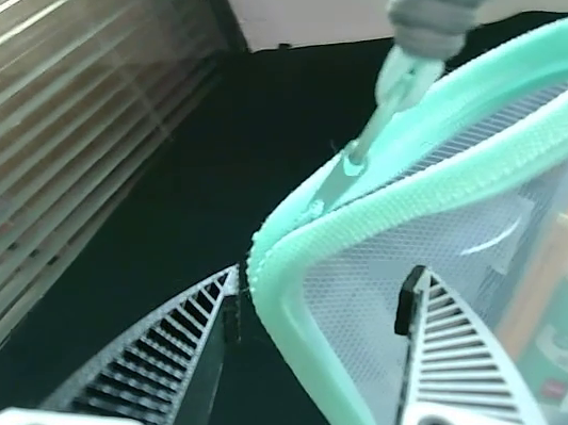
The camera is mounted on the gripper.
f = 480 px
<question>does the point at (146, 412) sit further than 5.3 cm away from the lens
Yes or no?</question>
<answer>yes</answer>
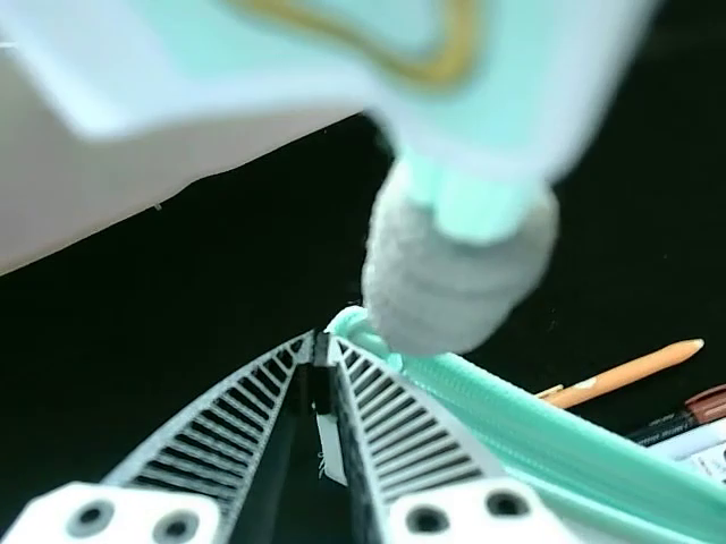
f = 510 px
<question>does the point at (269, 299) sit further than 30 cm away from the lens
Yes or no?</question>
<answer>yes</answer>
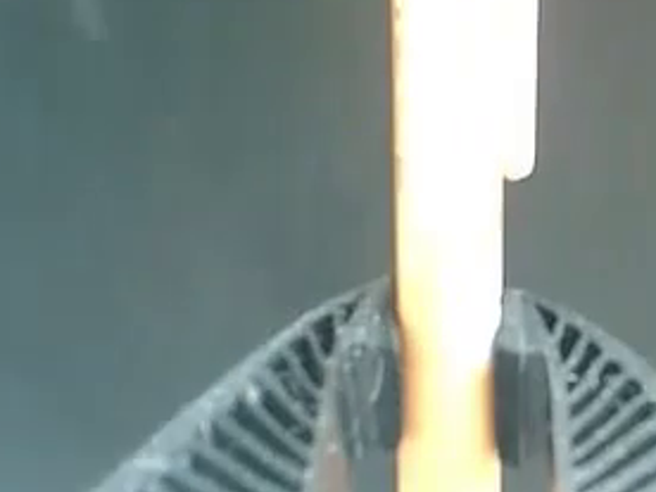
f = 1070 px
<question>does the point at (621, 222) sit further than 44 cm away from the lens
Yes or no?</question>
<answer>no</answer>
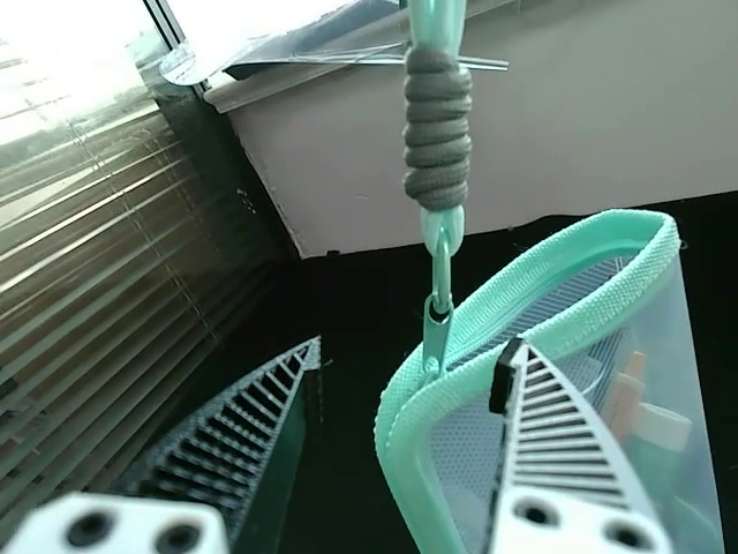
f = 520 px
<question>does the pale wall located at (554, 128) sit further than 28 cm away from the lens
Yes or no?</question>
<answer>yes</answer>
